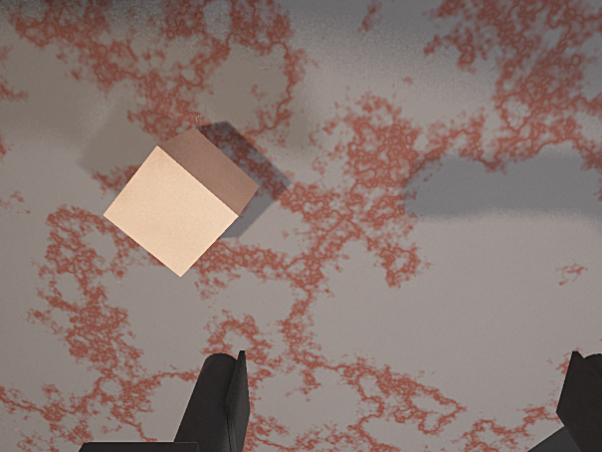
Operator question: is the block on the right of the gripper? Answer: no
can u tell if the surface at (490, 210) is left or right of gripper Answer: right
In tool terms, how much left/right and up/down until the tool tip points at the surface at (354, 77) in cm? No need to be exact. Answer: left: 1 cm; up: 6 cm
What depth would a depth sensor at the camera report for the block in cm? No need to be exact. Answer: 18 cm
